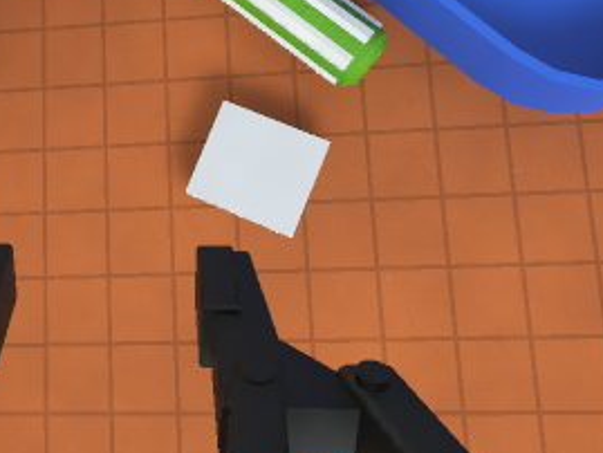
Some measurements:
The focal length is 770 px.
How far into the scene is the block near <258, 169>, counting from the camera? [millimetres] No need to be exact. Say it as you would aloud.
Two hundred forty-one millimetres
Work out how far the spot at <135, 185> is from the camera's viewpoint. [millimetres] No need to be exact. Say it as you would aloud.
Two hundred fifty-six millimetres
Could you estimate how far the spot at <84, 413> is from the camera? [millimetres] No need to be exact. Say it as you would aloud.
Two hundred fifty-four millimetres
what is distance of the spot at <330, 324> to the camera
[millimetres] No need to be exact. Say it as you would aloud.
Two hundred fifty-eight millimetres
